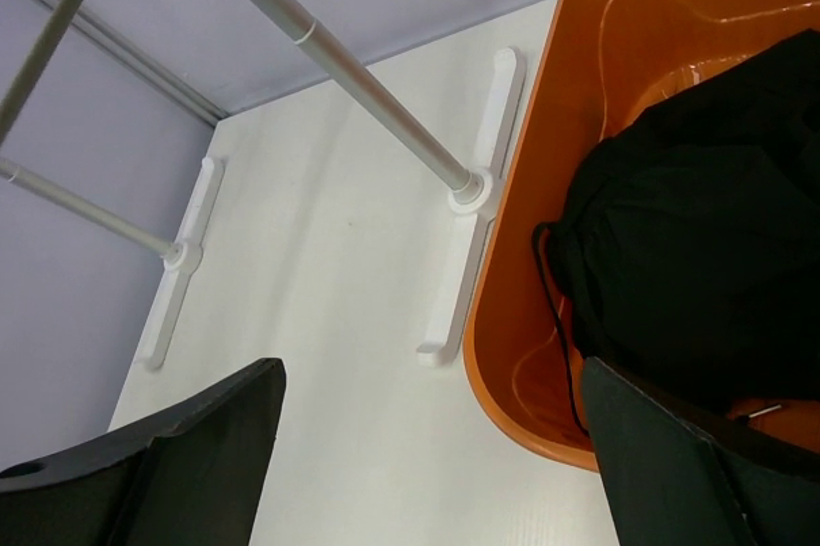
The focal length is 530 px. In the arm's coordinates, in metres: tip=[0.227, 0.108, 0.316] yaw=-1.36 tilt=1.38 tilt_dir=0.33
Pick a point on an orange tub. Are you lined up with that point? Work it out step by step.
Orange tub: at (637, 35)
Going straight down, the gripper lands at: (584, 450)
Gap right in the image: about 0.067 m
Gap up in the image: about 0.338 m
Image right, in the arm's axes = (cos(yaw), sin(yaw)) = (cos(-1.36), sin(-1.36)) = (0.209, -0.978)
Image up, in the arm's axes = (-sin(yaw), cos(yaw)) = (0.978, 0.209)
Move = gap right * image right + gap up * image up = 0.067 * (0.209, -0.978) + 0.338 * (0.978, 0.209) = (0.345, 0.005) m
Goal = tip + move = (0.227, 0.108) + (0.345, 0.005) = (0.572, 0.113) m
Length of the move = sqrt(0.345^2 + 0.005^2) = 0.345 m
Lined up (within 0.02 m)? 0.345 >= 0.02, so no
